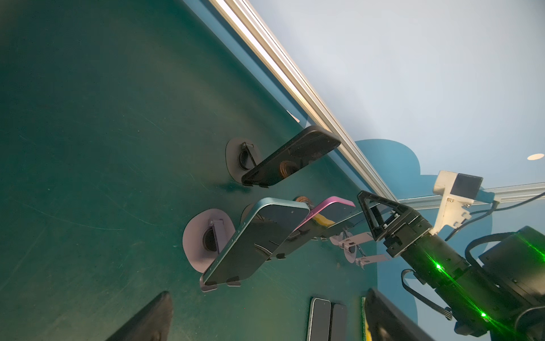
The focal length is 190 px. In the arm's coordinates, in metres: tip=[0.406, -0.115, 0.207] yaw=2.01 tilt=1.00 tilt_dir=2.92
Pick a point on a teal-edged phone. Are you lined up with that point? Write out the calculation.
Teal-edged phone: pixel (275, 217)
Spot straight below the gripper: (154, 268)
Error right in the picture ≈ 0.062 m
Error up in the picture ≈ 0.048 m
Picture right, in the arm's axes = (cos(yaw), sin(yaw)) = (cos(2.01), sin(2.01)) = (-0.425, 0.905)
Picture up, in the arm's axes = (-sin(yaw), cos(yaw)) = (-0.905, -0.425)
Move = error right * picture right + error up * picture up = 0.062 * (-0.425, 0.905) + 0.048 * (-0.905, -0.425) = (-0.070, 0.036) m
Target = tip + move = (0.406, -0.115) + (-0.070, 0.036) = (0.336, -0.079) m
Distance to move = sqrt((-0.070)^2 + 0.036^2) = 0.079 m
Lined up (within 0.02 m)? 0.079 >= 0.02, so no
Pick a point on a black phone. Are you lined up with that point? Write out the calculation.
Black phone: pixel (315, 141)
Spot straight below the gripper: (154, 268)
Error right in the picture ≈ 0.116 m
Error up in the picture ≈ 0.137 m
Picture right, in the arm's axes = (cos(yaw), sin(yaw)) = (cos(2.01), sin(2.01)) = (-0.425, 0.905)
Picture up, in the arm's axes = (-sin(yaw), cos(yaw)) = (-0.905, -0.425)
Move = error right * picture right + error up * picture up = 0.116 * (-0.425, 0.905) + 0.137 * (-0.905, -0.425) = (-0.173, 0.047) m
Target = tip + move = (0.406, -0.115) + (-0.173, 0.047) = (0.233, -0.068) m
Distance to move = sqrt((-0.173)^2 + 0.047^2) = 0.179 m
Lined up (within 0.02 m)? 0.179 >= 0.02, so no
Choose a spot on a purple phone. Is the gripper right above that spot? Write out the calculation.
Purple phone: pixel (335, 209)
Spot straight below the gripper: (154, 268)
Error right in the picture ≈ 0.150 m
Error up in the picture ≈ 0.063 m
Picture right, in the arm's axes = (cos(yaw), sin(yaw)) = (cos(2.01), sin(2.01)) = (-0.425, 0.905)
Picture up, in the arm's axes = (-sin(yaw), cos(yaw)) = (-0.905, -0.425)
Move = error right * picture right + error up * picture up = 0.150 * (-0.425, 0.905) + 0.063 * (-0.905, -0.425) = (-0.121, 0.109) m
Target = tip + move = (0.406, -0.115) + (-0.121, 0.109) = (0.285, -0.006) m
Distance to move = sqrt((-0.121)^2 + 0.109^2) = 0.163 m
Lined up (within 0.02 m)? 0.163 >= 0.02, so no
